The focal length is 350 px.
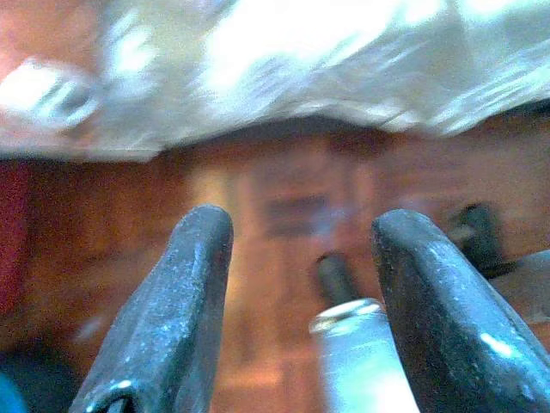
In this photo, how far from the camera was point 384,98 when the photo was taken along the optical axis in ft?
1.19

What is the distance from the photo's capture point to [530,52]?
0.30m

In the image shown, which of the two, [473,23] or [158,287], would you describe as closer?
[158,287]

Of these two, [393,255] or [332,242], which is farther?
[332,242]

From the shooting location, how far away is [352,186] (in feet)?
2.19

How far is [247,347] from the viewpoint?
0.69m

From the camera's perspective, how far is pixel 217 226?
8.4 cm

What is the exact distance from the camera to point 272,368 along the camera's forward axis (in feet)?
2.25

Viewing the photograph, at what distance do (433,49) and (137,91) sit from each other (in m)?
0.25

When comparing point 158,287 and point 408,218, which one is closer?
point 158,287

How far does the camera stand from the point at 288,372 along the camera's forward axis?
26.89 inches

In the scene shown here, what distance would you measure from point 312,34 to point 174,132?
203 mm

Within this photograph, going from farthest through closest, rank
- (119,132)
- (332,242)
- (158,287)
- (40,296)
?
(40,296) → (332,242) → (119,132) → (158,287)

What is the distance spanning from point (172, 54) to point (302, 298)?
521mm

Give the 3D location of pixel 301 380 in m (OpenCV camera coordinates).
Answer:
(0.047, 0.342, 0.681)

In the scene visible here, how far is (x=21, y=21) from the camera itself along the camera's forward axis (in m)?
0.21

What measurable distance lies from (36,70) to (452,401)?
28.4cm

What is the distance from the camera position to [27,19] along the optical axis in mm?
214

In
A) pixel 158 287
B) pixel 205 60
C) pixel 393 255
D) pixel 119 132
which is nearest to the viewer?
pixel 158 287

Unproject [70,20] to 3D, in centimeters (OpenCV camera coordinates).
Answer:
(-13.4, -12.1, 22.3)

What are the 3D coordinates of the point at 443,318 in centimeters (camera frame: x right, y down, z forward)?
(3.0, 2.0, 6.1)

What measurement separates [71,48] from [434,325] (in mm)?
272
